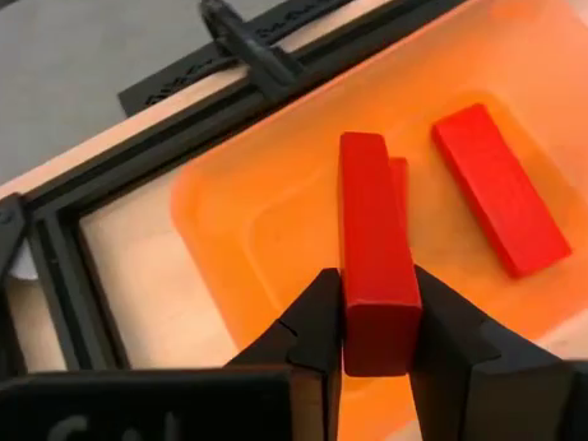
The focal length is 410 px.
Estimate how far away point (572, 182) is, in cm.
21.8
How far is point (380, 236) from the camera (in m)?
0.093
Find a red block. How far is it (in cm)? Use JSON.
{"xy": [509, 209], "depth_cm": 20.4}
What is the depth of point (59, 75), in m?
1.274
